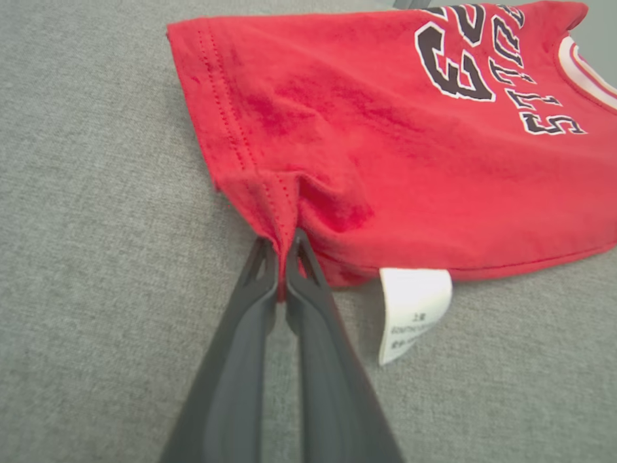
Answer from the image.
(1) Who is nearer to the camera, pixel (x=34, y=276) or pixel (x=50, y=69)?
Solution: Pixel (x=34, y=276), by the look of it.
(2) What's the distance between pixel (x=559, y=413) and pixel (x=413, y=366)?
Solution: It's about 0.062 m.
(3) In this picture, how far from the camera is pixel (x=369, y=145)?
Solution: The camera is 0.151 m from pixel (x=369, y=145).
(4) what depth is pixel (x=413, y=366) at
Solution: 0.118 m from the camera.
